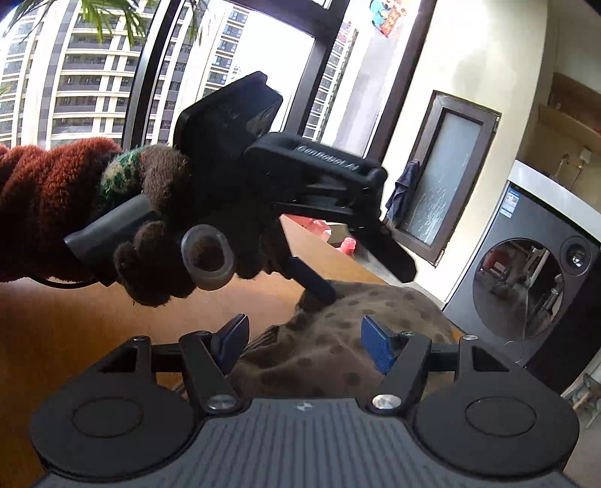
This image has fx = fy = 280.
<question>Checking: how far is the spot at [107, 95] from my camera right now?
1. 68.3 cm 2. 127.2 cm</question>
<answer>1</answer>
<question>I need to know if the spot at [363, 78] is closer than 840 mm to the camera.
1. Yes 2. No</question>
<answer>2</answer>
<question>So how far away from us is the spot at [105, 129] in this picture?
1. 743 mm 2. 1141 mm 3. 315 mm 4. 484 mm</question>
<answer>1</answer>
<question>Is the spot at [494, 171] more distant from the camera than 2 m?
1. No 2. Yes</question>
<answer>1</answer>
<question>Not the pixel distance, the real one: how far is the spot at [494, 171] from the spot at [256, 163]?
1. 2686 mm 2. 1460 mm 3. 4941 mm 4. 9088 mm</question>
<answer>2</answer>
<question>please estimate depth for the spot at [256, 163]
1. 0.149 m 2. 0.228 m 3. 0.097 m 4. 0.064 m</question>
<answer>1</answer>
